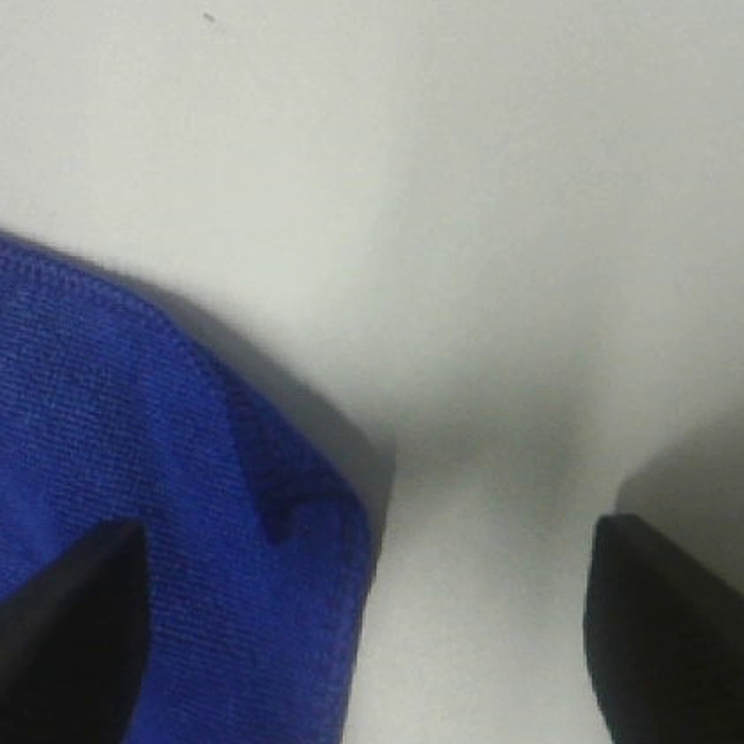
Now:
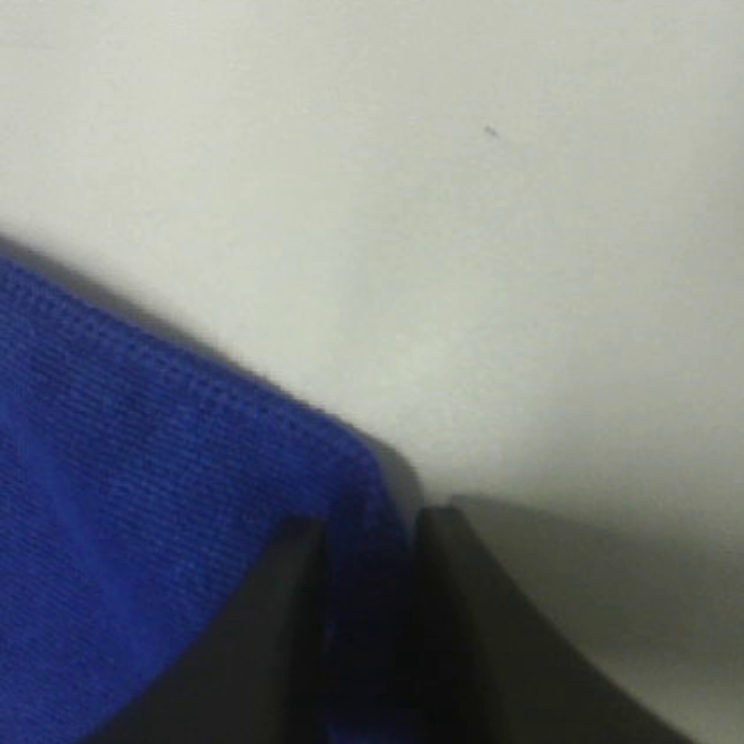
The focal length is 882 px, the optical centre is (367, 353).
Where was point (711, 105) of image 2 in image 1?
[364, 17]
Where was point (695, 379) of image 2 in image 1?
[387, 227]
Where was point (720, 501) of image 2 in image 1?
[416, 317]
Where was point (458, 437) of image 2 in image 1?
[239, 301]
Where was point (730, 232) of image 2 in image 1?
[393, 111]
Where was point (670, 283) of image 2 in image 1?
[360, 157]
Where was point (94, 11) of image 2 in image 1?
out of view
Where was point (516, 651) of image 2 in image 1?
on the gripper
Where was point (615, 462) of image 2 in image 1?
[345, 301]
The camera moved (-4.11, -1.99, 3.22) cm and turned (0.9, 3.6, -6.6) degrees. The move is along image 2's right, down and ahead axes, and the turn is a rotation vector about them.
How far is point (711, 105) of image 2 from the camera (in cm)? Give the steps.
Match in image 1: (364, 17)
Lens distortion: small
Without the rotation = (364, 17) rotated by (-0.9, -3.6, 6.6) degrees = (347, 31)
Shift in x = 347 - 711 = -364 px
Pixels from centre = 347 - 367 = -20 px
Depth = (focal length * move right - pixels from centre * move ahead) / shift = (882 * (-4.11) - (-20) * 3.22) / (-364) = (-3625.02 - (-64.4)) / (-364) = -3560.62 / (-364) = 9.8 cm
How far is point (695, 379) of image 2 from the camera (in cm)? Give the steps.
Match in image 1: (387, 227)
Lens distortion: small
Without the rotation = (387, 227) rotated by (-0.9, -3.6, 6.6) degrees = (345, 241)
Shift in x = 345 - 695 = -350 px
Pixels from centre = 345 - 367 = -22 px
Depth = (focal length * move right - pixels from centre * move ahead) / shift = (882 * (-4.11) - (-22) * 3.22) / (-350) = (-3625.02 - (-70.84)) / (-350) = -3554.18 / (-350) = 10.2 cm
